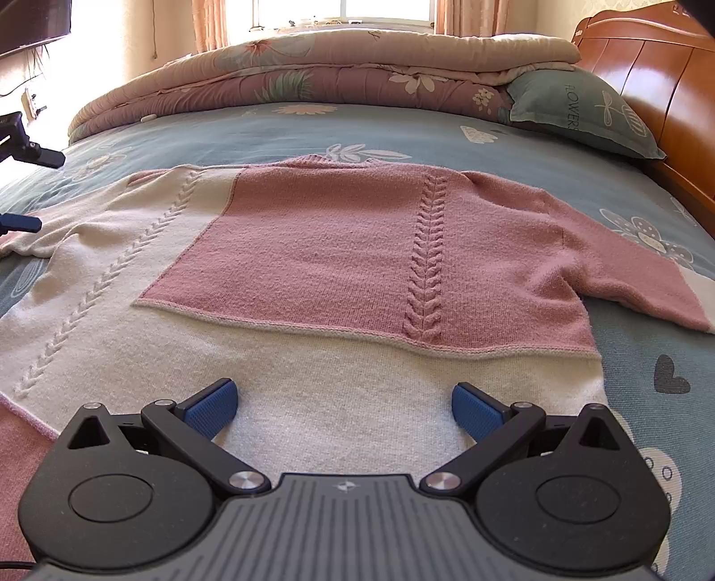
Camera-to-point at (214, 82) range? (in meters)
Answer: 0.789 m.
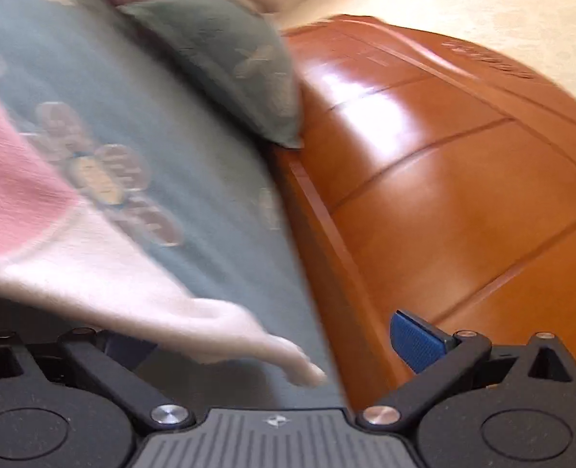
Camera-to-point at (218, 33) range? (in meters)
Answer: 0.588 m.
